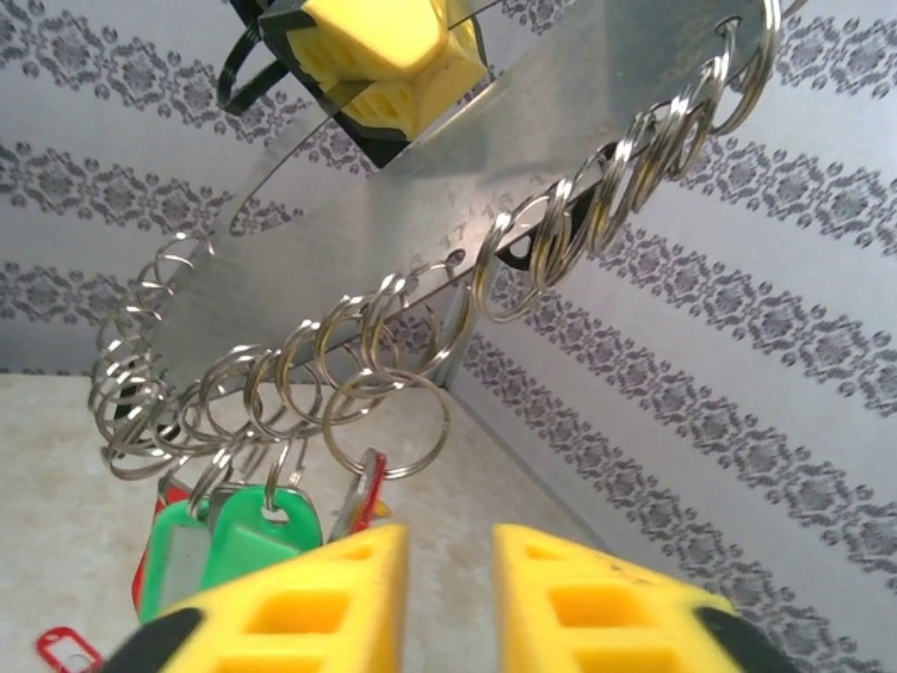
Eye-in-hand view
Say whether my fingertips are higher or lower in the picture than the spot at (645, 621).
higher
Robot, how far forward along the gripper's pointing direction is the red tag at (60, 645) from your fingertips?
17.3cm
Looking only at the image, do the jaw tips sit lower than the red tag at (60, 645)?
no
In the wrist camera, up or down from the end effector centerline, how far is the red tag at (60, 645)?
26.9cm down
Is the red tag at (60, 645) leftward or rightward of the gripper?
left
